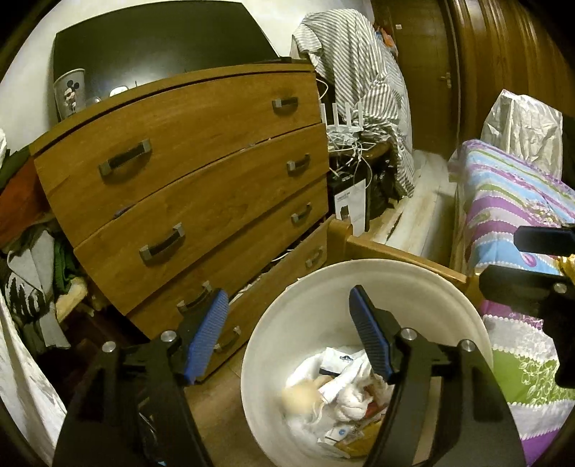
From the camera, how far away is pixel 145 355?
0.062 metres

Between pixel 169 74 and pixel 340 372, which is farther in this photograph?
pixel 169 74

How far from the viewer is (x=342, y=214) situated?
3.066ft

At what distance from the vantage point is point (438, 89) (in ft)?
5.050

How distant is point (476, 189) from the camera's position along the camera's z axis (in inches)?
17.03

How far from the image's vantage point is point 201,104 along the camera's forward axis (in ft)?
1.186

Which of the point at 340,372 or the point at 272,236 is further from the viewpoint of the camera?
the point at 272,236

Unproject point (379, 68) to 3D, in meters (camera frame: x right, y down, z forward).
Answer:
(0.524, -0.993, 0.923)

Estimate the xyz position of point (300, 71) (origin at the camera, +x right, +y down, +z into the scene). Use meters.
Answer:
(0.033, -0.505, 0.529)

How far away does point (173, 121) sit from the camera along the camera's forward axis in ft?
1.086

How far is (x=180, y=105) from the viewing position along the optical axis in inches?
12.95

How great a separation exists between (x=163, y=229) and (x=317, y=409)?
0.412 meters

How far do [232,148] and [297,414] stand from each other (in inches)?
20.50

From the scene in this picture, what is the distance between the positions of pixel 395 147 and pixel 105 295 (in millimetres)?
1294

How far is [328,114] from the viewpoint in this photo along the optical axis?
1.117 meters

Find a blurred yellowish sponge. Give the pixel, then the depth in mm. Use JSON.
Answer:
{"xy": [302, 391], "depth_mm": 262}

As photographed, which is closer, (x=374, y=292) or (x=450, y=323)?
(x=450, y=323)

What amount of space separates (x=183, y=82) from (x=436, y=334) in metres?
0.582
